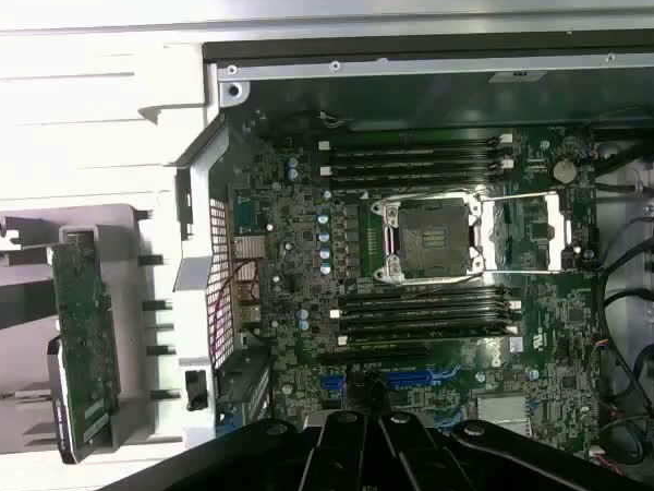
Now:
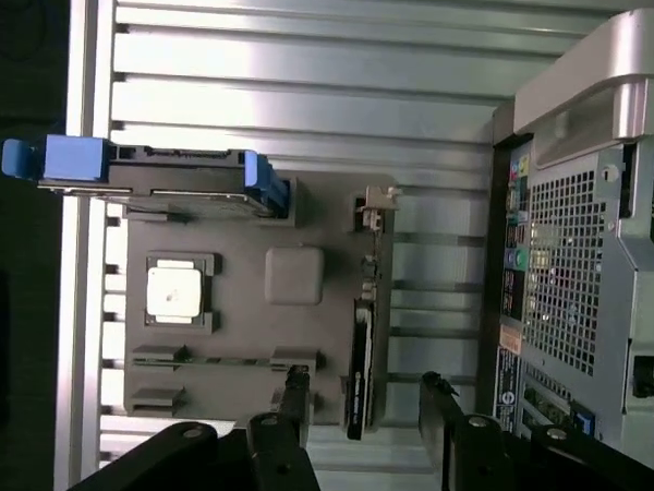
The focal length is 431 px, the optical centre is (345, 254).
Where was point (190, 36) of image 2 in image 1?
out of view
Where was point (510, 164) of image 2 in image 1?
hidden
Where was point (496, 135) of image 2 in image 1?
hidden
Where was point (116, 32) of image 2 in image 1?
out of view
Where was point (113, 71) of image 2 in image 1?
out of view
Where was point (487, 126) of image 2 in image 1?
hidden
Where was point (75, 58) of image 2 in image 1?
out of view
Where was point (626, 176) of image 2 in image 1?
[185, 198]
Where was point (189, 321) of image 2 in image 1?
out of view
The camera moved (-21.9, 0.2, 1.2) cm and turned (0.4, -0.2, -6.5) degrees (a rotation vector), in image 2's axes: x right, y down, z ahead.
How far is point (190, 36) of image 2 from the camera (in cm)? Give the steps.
In image 1: out of view, so can't triangulate
Depth ≈ 35.6 cm
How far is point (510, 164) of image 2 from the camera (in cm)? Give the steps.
In image 1: hidden, so can't triangulate
Depth ≈ 34.3 cm
